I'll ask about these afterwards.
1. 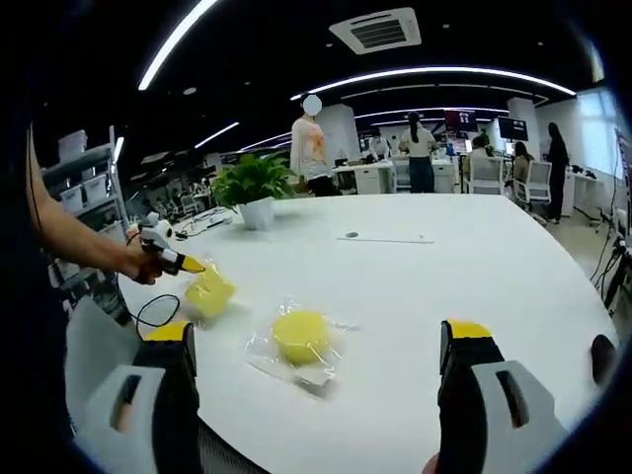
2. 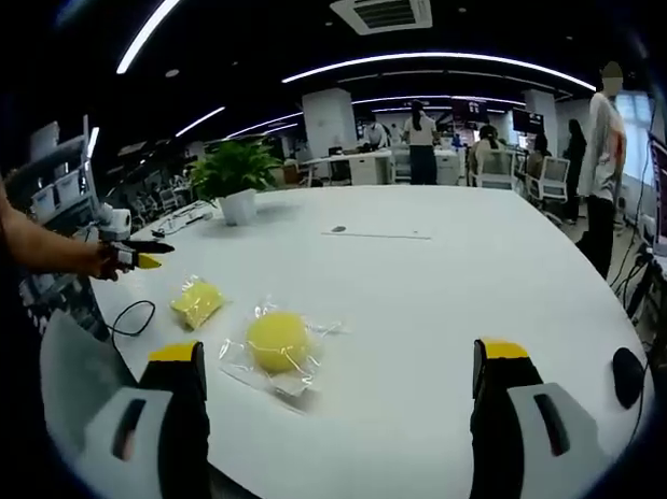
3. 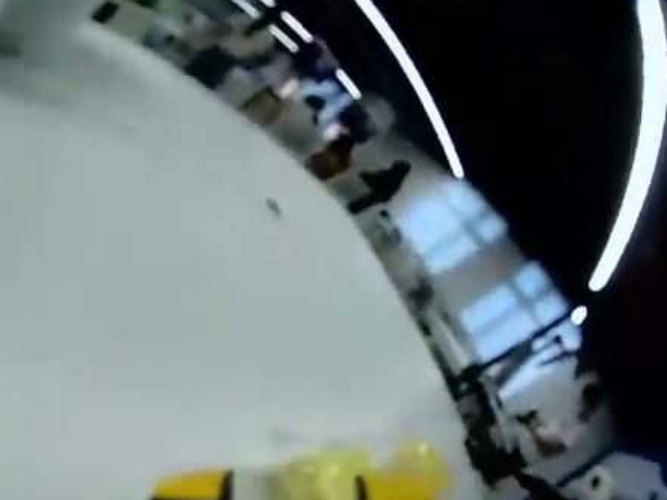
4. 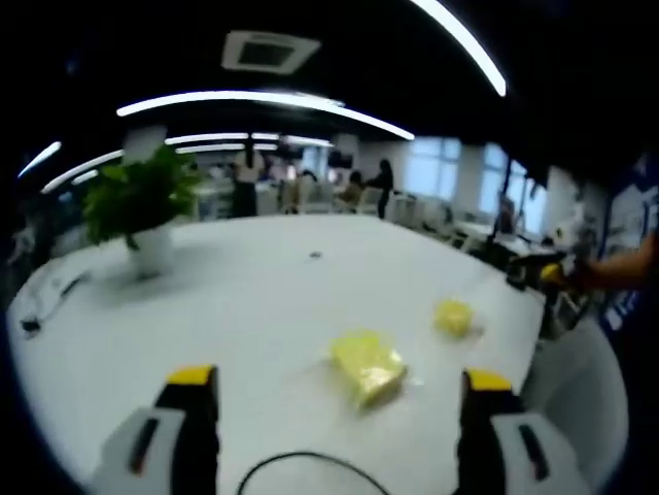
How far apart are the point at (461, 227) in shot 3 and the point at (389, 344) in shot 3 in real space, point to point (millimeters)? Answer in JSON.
{"result_mm": 4732}
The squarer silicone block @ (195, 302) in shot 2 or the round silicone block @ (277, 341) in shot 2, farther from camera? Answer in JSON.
{"result": "squarer silicone block"}
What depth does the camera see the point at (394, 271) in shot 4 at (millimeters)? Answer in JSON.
{"result_mm": 595}
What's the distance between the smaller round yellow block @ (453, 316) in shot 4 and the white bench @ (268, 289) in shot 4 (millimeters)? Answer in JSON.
{"result_mm": 366}
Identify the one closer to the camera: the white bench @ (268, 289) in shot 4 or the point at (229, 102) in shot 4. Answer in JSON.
{"result": "white bench @ (268, 289) in shot 4"}
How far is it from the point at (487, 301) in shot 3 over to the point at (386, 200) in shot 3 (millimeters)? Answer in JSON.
{"result_mm": 2102}
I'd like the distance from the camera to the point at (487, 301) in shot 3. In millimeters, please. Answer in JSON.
{"result_mm": 4190}
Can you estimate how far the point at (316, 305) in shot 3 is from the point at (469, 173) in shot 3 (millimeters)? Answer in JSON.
{"result_mm": 5488}
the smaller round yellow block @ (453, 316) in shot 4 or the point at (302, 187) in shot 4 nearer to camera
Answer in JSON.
{"result": "smaller round yellow block @ (453, 316) in shot 4"}
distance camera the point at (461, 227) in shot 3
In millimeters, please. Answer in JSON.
{"result_mm": 4817}
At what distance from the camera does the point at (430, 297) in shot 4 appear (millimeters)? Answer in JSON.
{"result_mm": 481}
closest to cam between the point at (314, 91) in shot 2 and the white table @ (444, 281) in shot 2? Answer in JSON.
{"result": "white table @ (444, 281) in shot 2"}
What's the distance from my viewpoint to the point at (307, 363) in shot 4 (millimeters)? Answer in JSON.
{"result_mm": 271}
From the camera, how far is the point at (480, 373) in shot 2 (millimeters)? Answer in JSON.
{"result_mm": 70}
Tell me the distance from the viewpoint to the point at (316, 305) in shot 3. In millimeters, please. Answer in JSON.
{"result_mm": 370}
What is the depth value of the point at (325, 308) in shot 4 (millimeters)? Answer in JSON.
{"result_mm": 396}
